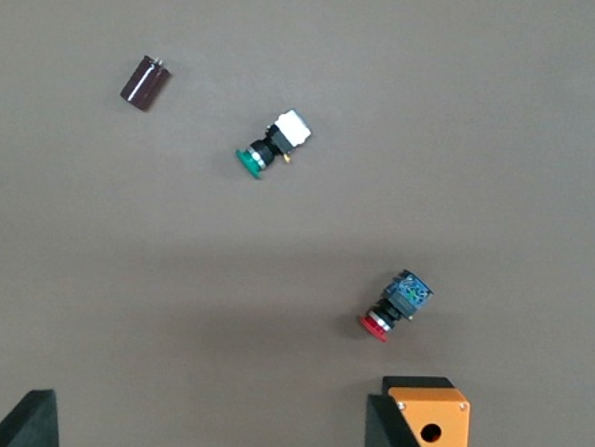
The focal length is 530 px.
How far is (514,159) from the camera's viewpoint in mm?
600

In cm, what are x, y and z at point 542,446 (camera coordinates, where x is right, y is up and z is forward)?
(28.7, -26.2, 64.7)

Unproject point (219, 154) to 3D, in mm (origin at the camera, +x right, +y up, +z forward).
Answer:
(-87, 77, 576)

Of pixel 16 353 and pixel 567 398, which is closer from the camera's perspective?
pixel 16 353

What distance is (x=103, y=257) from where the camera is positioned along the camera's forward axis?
22.92 inches

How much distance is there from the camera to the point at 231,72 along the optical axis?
565 mm

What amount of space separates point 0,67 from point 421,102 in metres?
0.464

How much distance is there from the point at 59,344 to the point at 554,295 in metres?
0.573

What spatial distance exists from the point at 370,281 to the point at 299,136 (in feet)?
0.603

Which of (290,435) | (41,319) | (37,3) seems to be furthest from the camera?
(290,435)

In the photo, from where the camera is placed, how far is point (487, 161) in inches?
23.54

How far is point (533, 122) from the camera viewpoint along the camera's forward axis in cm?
59.6

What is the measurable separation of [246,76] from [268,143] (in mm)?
79

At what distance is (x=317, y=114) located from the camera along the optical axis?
0.578 metres

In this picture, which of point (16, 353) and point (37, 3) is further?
point (16, 353)

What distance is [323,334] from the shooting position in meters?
0.612

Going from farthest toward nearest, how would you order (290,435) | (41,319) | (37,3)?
(290,435)
(41,319)
(37,3)

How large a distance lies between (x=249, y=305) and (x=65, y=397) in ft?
0.805

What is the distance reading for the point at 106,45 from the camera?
552 mm

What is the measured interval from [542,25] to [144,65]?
1.403 ft

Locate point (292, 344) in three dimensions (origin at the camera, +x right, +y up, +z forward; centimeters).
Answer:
(-0.7, -13.9, 61.1)

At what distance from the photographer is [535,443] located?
0.646m
